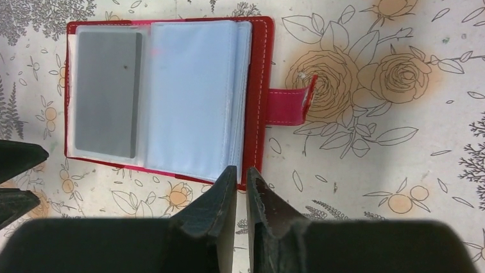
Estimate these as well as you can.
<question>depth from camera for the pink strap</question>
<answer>Approx. 16.3 centimetres.</answer>
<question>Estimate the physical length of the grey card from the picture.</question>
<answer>Approx. 8.8 centimetres.</answer>
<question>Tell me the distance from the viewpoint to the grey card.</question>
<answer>Approx. 19.2 centimetres.</answer>
